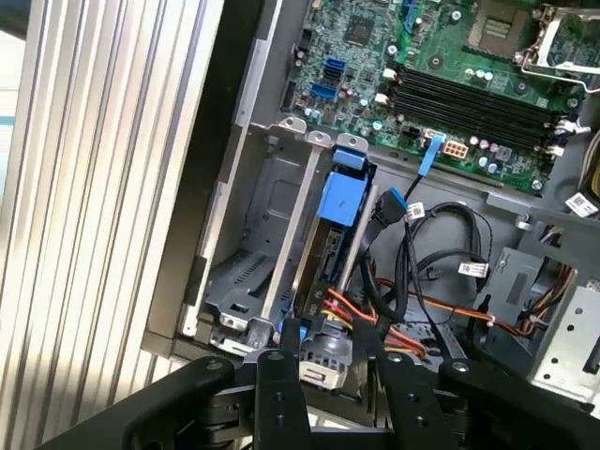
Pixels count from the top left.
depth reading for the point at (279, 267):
8.9 in
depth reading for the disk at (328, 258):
8.7 in
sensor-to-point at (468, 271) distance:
13.2 in
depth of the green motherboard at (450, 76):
12.6 in
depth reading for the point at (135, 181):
15.5 in
